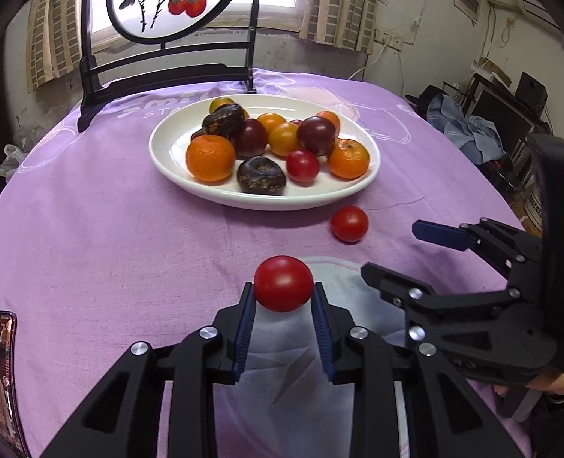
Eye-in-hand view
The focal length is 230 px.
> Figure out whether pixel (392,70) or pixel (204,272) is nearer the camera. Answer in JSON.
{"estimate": "pixel (204,272)"}
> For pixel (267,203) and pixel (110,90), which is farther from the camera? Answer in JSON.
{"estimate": "pixel (110,90)"}
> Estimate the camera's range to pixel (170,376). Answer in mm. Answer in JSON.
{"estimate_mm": 63}
